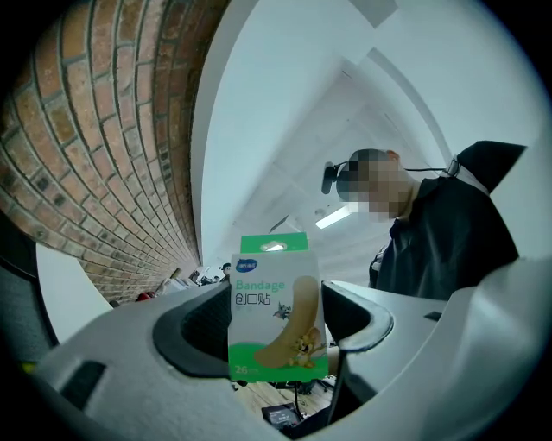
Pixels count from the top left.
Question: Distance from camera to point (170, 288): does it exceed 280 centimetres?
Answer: No.

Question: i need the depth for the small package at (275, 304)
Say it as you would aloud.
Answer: Ten centimetres.

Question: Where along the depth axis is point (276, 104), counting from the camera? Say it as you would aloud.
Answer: Sixty-six centimetres.

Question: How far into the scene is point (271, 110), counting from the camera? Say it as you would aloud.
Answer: Sixty-nine centimetres.

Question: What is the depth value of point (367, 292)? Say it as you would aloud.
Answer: Seven centimetres.

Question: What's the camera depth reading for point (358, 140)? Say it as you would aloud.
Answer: One hundred forty-four centimetres.

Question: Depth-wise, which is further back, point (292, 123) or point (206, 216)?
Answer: Point (292, 123).

